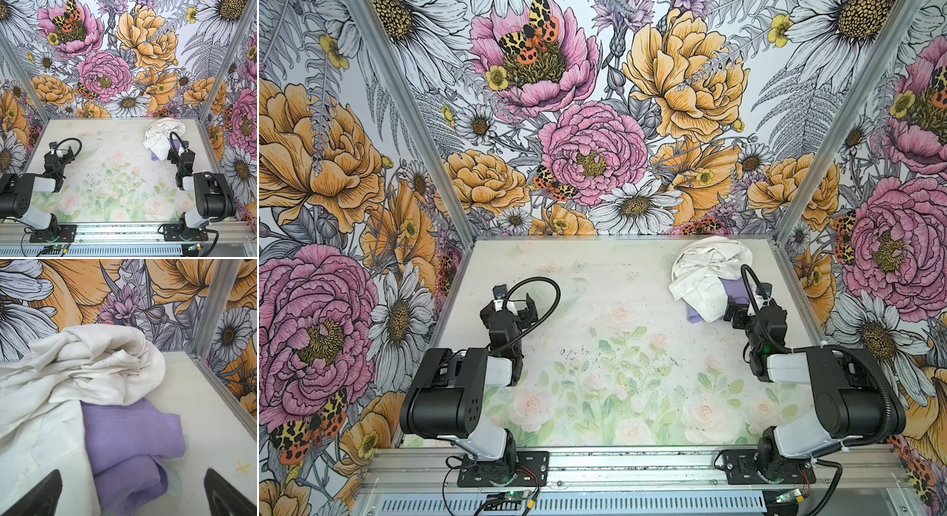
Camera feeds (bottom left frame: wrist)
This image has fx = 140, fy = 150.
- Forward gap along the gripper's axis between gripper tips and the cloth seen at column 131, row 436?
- 62 millimeters
